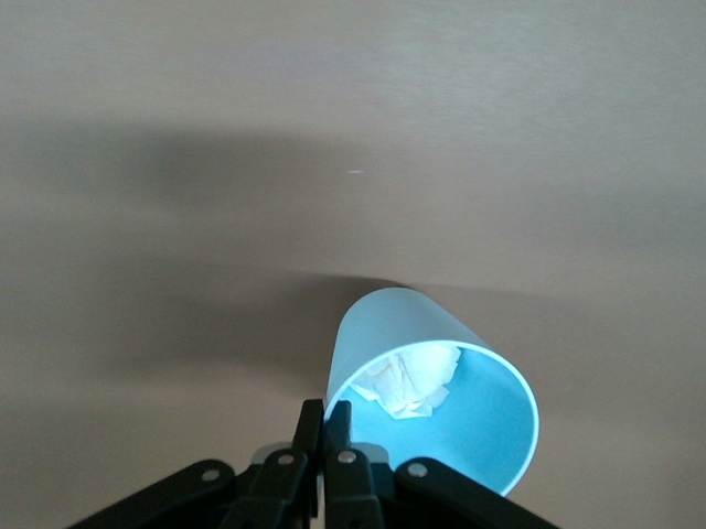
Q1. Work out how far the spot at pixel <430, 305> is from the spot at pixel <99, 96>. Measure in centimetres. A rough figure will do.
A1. 18 cm.

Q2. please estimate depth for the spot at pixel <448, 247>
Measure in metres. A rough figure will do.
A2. 0.22 m.

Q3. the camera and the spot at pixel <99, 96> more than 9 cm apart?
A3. Yes.

